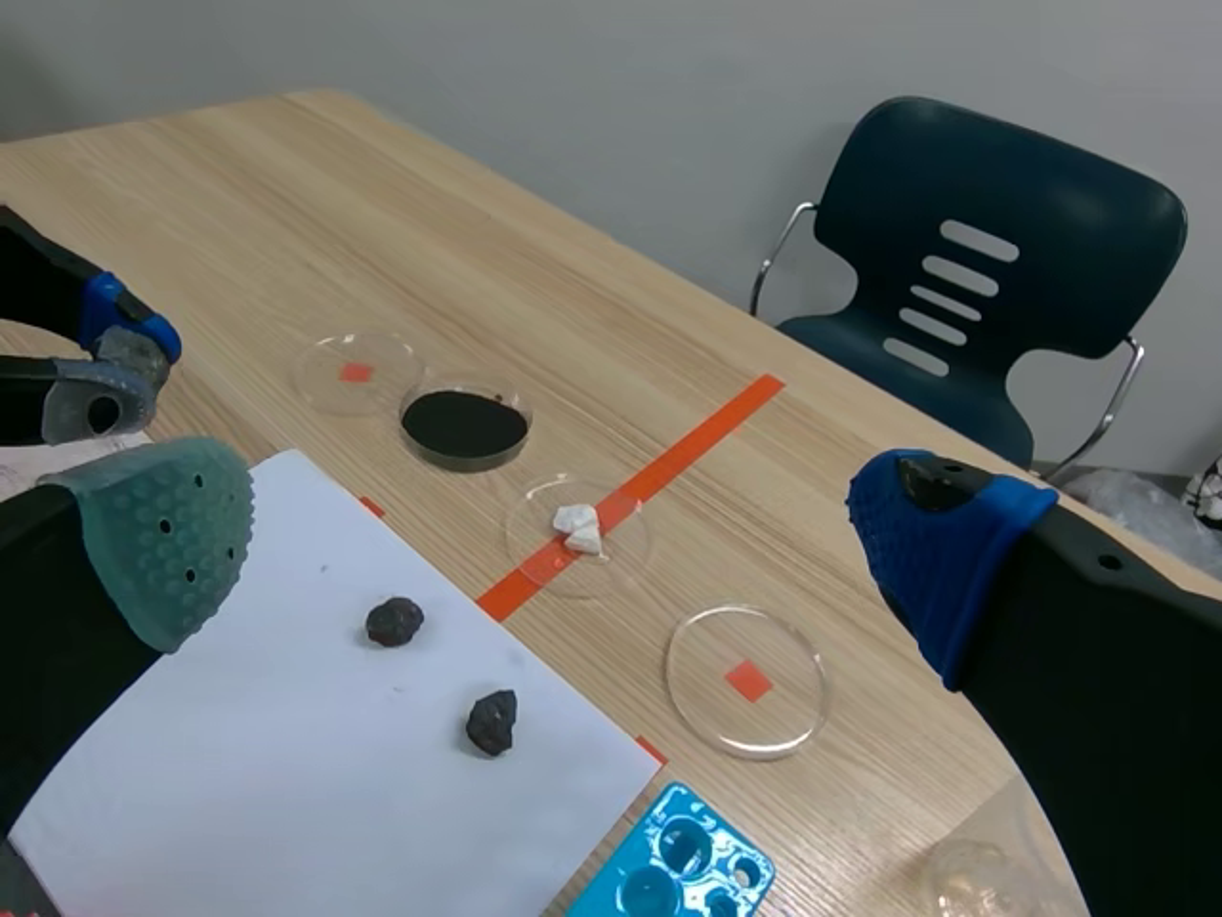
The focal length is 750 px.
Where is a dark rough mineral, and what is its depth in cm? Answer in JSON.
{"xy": [493, 715], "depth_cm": 35.0}
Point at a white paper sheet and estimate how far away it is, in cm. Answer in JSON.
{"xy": [287, 772], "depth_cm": 33.4}
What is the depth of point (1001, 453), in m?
1.106
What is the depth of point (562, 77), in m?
1.112
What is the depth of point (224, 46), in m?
1.070
